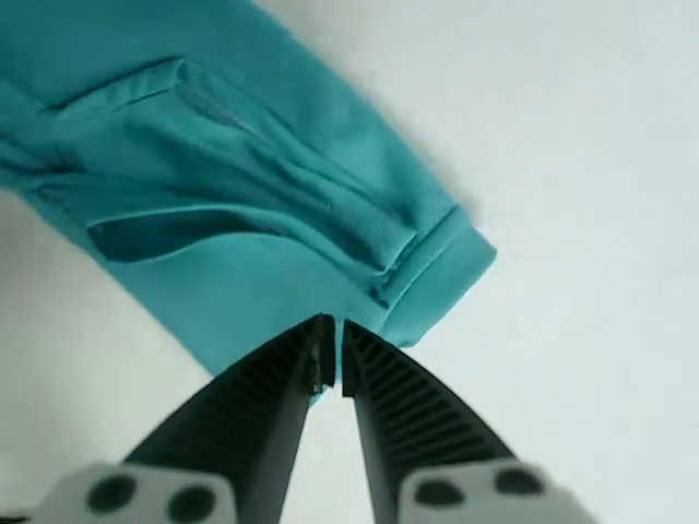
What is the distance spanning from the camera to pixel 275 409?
9.6 centimetres

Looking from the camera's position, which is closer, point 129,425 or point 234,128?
point 234,128

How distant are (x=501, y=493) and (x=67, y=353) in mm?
210

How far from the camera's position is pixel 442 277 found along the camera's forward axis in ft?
0.657

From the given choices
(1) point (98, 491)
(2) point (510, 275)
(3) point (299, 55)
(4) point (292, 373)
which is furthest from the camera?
(2) point (510, 275)

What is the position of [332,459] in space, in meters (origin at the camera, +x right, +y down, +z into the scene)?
(-0.014, 0.097, 0.244)

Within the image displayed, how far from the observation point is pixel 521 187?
19.6cm

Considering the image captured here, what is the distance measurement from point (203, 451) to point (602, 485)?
24.1 cm

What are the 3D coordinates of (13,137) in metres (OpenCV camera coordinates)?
(-0.127, -0.046, 0.179)

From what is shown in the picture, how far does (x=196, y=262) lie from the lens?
0.197 metres

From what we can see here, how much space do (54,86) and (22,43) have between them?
17 mm

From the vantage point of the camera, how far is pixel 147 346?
0.717 ft

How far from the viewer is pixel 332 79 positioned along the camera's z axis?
0.580 feet

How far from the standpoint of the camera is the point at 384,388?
10.4cm

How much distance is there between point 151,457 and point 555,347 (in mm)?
187

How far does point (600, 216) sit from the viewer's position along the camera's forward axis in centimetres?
20.2

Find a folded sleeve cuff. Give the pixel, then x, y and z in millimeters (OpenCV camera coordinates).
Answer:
(442, 257), at (33, -2, 197)

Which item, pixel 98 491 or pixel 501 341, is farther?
pixel 501 341
